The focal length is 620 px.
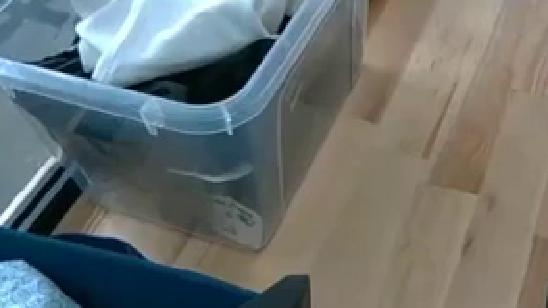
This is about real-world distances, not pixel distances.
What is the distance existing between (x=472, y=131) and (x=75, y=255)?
313 millimetres

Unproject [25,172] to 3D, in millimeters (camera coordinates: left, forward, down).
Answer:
(621, 1704, 52)

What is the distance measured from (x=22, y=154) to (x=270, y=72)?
157.0 cm

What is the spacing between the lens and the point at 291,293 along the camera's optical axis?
9.7 cm

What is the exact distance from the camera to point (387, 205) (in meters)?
0.44

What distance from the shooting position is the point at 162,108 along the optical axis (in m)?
0.31

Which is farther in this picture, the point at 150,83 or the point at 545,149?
the point at 545,149

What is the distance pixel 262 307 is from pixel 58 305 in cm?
21.5

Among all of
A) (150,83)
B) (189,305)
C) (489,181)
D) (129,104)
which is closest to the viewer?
(189,305)

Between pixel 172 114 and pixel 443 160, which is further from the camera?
pixel 443 160

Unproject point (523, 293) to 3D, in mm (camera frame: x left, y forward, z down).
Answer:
(-161, 377, 90)

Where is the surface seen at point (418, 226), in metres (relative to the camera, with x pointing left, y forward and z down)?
(-0.101, 0.425, 0.050)

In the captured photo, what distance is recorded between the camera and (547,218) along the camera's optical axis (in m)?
0.41

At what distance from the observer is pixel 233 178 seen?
0.37 metres

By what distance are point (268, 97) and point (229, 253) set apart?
0.504 ft

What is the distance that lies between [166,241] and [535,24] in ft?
1.24

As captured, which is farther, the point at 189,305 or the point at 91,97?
the point at 91,97

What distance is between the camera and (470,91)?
50.7cm

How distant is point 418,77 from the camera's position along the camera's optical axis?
1.724 feet

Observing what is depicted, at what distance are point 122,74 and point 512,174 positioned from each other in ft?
0.91

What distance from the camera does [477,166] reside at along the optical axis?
0.45 m

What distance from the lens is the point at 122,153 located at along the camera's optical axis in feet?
1.27

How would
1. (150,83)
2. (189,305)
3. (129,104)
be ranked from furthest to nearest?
(150,83), (129,104), (189,305)
